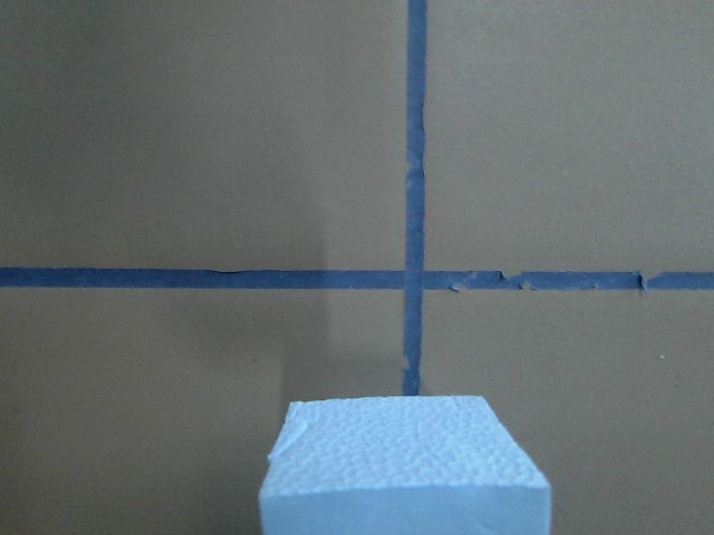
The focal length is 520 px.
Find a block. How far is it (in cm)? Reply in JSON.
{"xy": [415, 465], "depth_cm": 15.0}
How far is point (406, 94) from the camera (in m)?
0.27
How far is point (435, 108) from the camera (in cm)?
27.1
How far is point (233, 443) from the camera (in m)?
0.27
